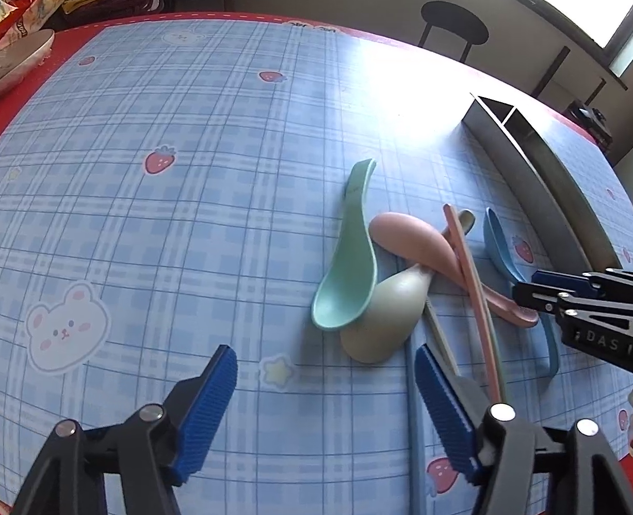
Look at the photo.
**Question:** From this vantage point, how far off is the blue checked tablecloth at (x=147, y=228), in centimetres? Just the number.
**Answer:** 19.2

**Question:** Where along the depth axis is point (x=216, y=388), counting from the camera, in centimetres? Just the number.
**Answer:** 9.0

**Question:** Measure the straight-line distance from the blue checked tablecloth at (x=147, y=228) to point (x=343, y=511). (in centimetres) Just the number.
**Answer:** 21.1

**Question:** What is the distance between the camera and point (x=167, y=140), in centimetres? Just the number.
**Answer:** 23.3

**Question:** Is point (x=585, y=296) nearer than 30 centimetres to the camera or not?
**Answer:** yes

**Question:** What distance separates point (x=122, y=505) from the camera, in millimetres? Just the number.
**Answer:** 107

